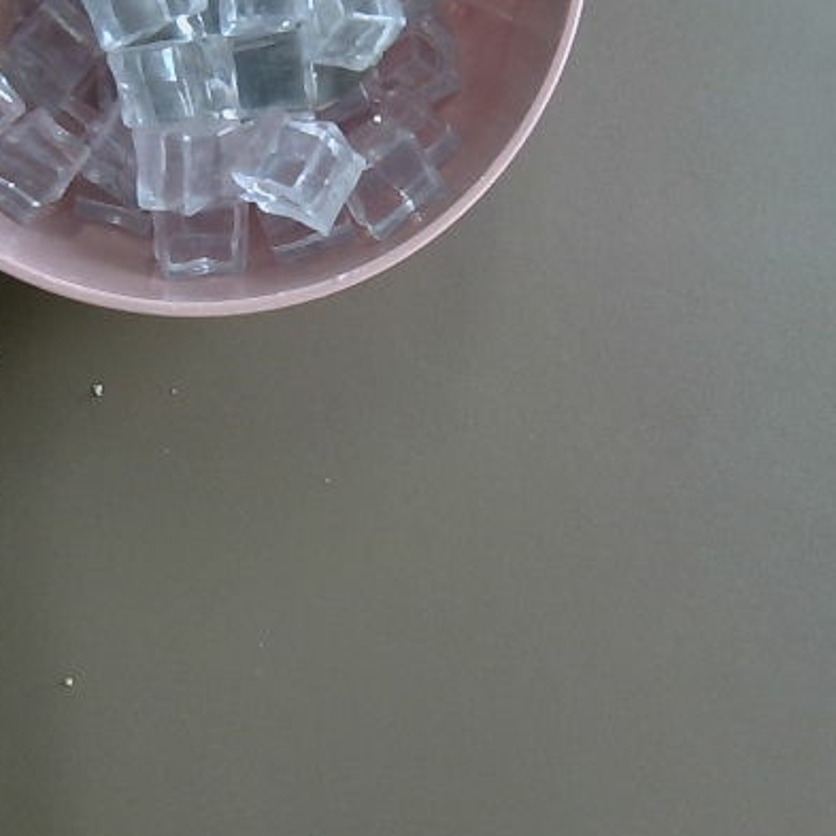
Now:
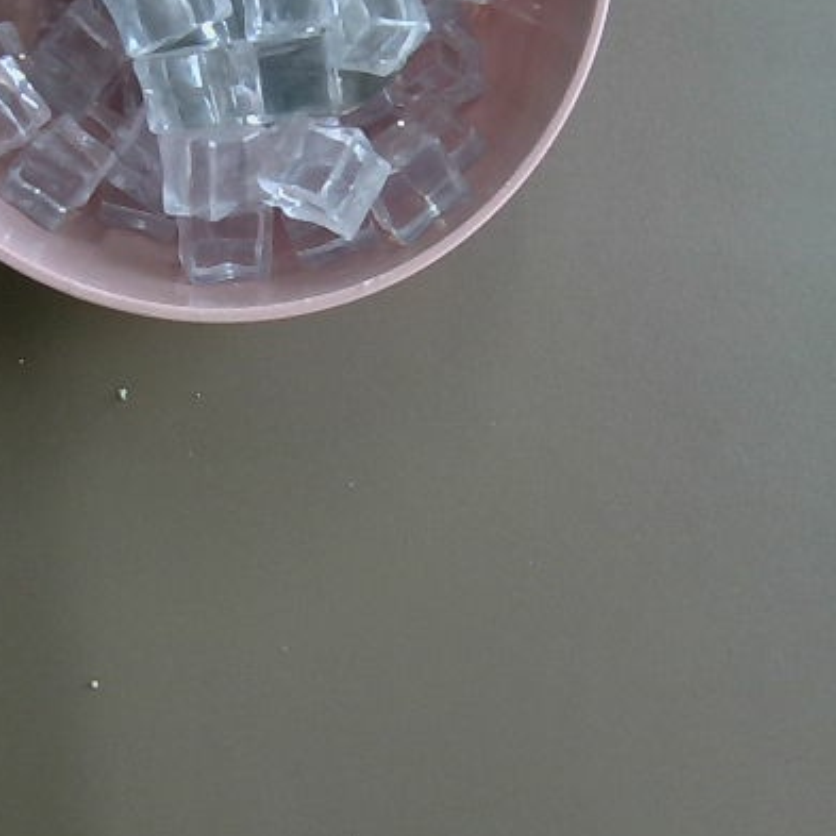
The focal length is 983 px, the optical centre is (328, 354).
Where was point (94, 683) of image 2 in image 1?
[69, 681]
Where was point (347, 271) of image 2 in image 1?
[322, 265]
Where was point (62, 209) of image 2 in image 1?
[36, 203]
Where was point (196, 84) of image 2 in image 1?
[170, 77]
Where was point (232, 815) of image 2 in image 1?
[209, 814]
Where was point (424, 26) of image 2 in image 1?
[399, 21]
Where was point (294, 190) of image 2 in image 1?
[268, 184]
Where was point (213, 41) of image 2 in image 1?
[188, 35]
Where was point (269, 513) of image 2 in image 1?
[245, 510]
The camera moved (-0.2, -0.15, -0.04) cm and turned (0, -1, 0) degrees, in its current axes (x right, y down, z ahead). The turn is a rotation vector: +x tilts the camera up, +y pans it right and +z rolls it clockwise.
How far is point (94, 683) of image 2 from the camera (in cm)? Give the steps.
Match in image 1: (69, 681)
Lens distortion: small
Corrected for the turn = (69, 681) rotated by (0, 1, 0) degrees = (87, 680)
Disparity in x = 87 - 94 = -7 px, too small to triangulate
Estimated depth: about 33.7 cm
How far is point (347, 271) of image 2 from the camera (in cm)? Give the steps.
Match in image 1: (322, 265)
Lens distortion: small
Corrected for the turn = (322, 265) rotated by (0, 1, 0) degrees = (339, 265)
Disparity in x = 339 - 347 = -8 px, too small to triangulate
Estimated depth: about 25.9 cm
